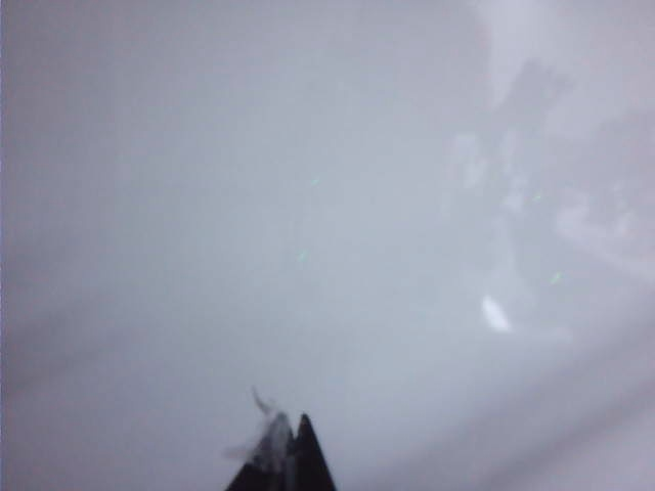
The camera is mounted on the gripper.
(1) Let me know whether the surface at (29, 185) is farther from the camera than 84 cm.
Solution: no
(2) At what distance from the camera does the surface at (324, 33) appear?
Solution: 35.4 cm
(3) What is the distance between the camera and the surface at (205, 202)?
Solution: 35.7 cm
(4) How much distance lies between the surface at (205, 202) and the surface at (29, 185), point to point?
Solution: 13.7 cm
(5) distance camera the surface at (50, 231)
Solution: 36.0 cm
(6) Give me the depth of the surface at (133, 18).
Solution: 35.6 cm
